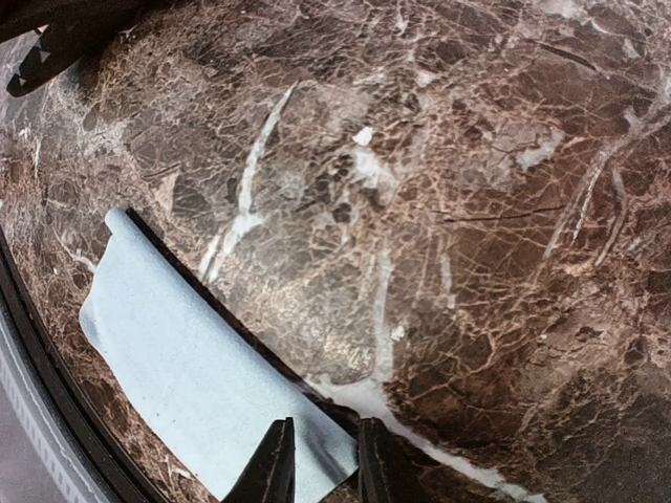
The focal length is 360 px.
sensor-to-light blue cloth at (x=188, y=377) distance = 121 mm
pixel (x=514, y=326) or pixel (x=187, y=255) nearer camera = Pixel (x=514, y=326)
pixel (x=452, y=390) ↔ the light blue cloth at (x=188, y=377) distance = 91 mm
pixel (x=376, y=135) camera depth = 97 mm
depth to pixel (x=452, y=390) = 87 mm
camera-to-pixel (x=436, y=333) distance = 90 mm
